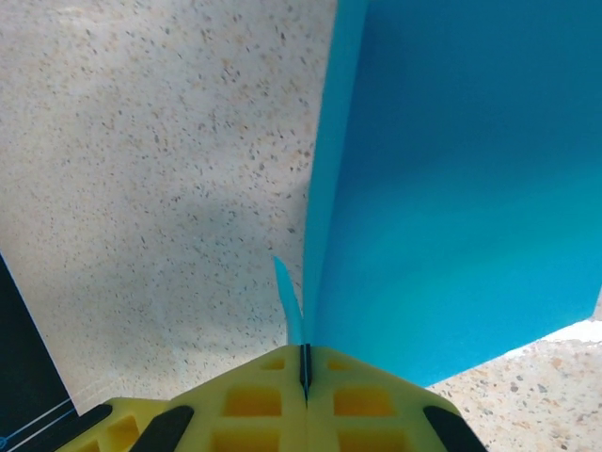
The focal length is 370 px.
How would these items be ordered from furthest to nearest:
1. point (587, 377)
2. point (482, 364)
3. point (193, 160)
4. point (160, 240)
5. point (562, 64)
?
point (160, 240) → point (193, 160) → point (482, 364) → point (587, 377) → point (562, 64)

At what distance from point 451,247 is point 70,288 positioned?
1.363 ft

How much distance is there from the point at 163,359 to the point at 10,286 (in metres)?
0.376

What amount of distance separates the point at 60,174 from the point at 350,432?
359mm

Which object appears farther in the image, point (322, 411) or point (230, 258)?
point (230, 258)

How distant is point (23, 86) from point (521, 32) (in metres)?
0.372

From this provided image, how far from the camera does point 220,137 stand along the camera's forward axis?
19.6 cm

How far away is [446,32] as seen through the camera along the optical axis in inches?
4.61

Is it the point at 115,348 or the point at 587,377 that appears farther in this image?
the point at 115,348

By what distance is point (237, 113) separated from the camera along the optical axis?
7.26 inches

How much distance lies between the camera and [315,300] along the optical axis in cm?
17.6

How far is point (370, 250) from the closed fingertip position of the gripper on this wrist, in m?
0.070

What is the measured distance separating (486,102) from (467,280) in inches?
2.47

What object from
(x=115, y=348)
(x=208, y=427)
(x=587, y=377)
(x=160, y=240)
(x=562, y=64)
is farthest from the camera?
(x=115, y=348)

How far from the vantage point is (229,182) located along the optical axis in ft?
0.669

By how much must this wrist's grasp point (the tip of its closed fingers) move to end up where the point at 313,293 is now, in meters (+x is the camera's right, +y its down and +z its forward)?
(0.004, -0.004, 0.085)

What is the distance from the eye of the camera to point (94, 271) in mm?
349

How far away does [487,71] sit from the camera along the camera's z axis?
11.5 centimetres

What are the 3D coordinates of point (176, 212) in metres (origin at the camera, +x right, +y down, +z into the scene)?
(-0.083, -0.011, 0.241)

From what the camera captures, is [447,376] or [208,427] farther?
[447,376]

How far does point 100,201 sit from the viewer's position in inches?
11.76

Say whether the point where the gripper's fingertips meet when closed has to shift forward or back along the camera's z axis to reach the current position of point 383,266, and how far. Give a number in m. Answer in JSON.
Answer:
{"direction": "forward", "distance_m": 0.059}

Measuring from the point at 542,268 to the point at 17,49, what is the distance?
392 mm

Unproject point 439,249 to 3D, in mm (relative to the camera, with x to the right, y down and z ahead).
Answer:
(52, 7, 138)

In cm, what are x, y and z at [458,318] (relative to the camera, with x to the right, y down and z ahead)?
(6.1, 3.5, 14.4)

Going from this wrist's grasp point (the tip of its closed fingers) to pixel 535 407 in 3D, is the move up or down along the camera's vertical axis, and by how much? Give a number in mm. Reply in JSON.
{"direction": "down", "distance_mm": 35}

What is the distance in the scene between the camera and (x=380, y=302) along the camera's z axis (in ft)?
0.518
